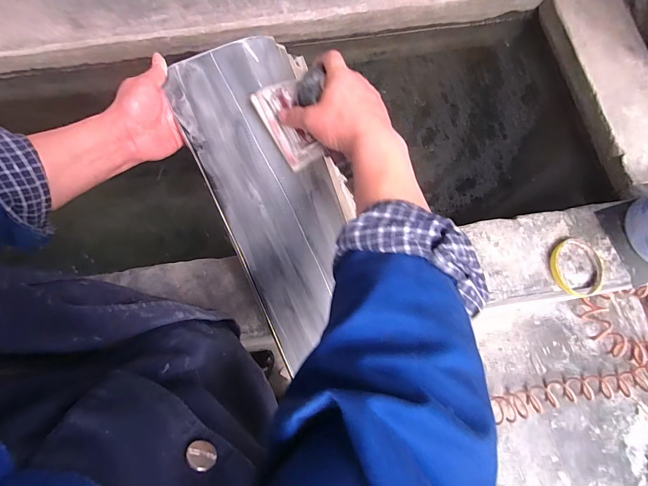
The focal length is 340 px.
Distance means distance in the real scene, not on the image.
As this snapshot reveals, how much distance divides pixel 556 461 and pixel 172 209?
1328 mm

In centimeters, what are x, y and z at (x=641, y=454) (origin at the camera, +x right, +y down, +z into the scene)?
(97.1, 64.7, 104.1)

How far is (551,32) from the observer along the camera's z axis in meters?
0.676

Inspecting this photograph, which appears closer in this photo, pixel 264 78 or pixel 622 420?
pixel 264 78

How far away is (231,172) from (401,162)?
23.1cm

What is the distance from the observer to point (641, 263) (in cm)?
52.4

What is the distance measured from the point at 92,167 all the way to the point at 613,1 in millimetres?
944

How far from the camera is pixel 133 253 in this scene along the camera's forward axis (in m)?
0.590

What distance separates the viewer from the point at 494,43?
0.780 metres

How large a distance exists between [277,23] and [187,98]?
40.2cm

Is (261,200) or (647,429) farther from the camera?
(647,429)

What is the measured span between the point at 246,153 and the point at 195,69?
0.376ft

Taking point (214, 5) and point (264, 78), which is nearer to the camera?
point (264, 78)

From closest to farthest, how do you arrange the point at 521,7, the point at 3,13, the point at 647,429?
the point at 3,13
the point at 521,7
the point at 647,429

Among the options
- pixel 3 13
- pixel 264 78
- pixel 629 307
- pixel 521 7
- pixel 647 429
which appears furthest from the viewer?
pixel 629 307

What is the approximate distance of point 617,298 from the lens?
1.206 metres

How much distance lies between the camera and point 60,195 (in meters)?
0.362

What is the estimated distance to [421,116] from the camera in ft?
2.265

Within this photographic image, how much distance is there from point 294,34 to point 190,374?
726 millimetres

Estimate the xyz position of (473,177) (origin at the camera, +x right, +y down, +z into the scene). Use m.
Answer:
(0.280, -0.123, 0.638)

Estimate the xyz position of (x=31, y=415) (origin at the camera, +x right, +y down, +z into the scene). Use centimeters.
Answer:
(-12.2, 7.2, 14.2)

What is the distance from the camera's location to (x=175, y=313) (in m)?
0.281

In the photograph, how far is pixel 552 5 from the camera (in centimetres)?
68.1
